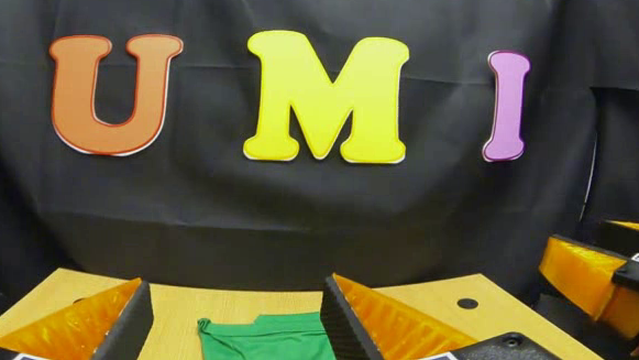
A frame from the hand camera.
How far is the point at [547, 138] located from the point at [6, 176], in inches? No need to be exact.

52 inches

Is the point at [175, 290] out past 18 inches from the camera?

Yes

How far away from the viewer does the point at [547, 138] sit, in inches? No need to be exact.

31 inches

